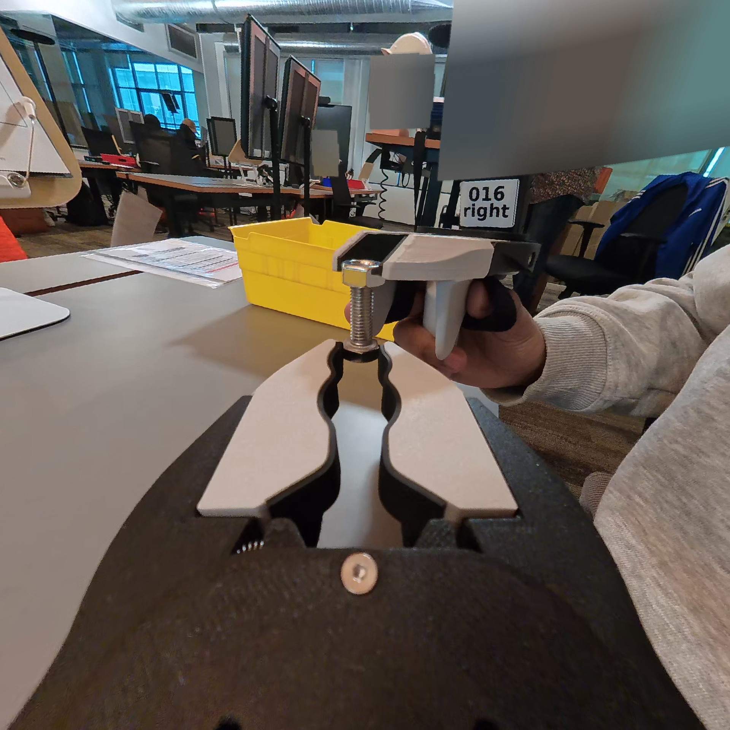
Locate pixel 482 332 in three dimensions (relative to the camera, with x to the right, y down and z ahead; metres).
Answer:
(0.082, -0.023, 0.214)

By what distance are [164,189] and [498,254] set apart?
8.989 feet

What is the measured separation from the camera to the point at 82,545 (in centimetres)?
16.0

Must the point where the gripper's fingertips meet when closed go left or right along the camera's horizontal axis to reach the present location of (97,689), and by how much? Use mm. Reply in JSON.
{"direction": "left", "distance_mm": 33}

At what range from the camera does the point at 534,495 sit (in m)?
0.07

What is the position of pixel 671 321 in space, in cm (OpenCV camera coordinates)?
(25.8, -3.6, 25.8)

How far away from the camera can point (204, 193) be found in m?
2.15

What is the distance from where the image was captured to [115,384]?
0.880 feet

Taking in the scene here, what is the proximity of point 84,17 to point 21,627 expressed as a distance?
817.1 centimetres

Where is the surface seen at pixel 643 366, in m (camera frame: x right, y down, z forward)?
(0.225, 0.001, 0.247)

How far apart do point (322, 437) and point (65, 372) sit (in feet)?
1.06

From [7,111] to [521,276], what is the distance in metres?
2.20

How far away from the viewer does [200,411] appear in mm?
252

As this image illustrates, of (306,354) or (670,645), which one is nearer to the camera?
(306,354)

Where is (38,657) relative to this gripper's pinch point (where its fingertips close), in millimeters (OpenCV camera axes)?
(-130, 127, -21)

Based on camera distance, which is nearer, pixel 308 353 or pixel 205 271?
pixel 308 353

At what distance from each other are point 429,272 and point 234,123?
3.85m

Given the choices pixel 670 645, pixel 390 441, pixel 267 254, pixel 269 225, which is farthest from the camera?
pixel 269 225

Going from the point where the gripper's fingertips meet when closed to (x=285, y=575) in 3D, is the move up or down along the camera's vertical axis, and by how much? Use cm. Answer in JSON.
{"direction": "down", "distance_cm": 4.4}

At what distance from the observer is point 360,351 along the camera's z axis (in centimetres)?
13.2

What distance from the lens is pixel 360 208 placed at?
4.09 m

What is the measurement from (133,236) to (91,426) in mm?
2717

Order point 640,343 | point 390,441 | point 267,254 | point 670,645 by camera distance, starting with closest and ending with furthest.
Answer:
point 390,441
point 670,645
point 640,343
point 267,254

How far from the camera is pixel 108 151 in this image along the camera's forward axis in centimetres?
406.7

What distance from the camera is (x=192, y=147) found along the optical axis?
10.990ft

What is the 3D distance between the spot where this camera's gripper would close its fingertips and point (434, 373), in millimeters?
49

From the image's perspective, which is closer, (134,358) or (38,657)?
(38,657)
